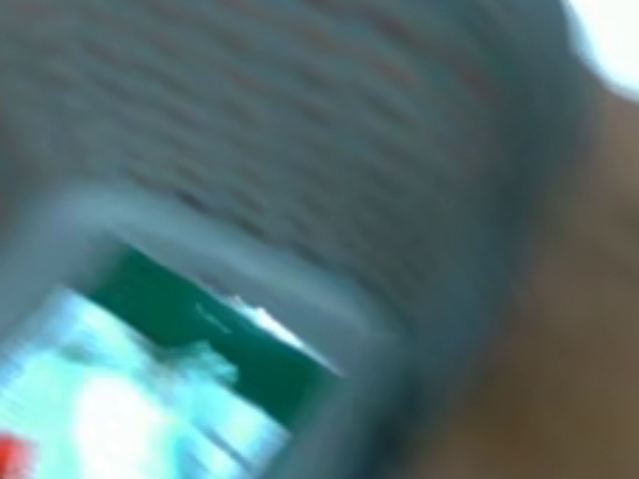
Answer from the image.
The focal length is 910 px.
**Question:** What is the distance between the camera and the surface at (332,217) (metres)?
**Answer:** 0.469 metres, roughly.

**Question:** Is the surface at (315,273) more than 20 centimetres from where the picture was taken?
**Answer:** yes

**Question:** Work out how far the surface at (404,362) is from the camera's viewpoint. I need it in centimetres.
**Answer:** I'd say 49.3 centimetres.

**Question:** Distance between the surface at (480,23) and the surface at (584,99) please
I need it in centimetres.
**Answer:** ~4.3 centimetres

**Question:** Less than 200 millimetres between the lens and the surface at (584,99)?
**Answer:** no

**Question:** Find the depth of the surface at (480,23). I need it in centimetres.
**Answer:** The camera is 29.4 centimetres from the surface at (480,23).

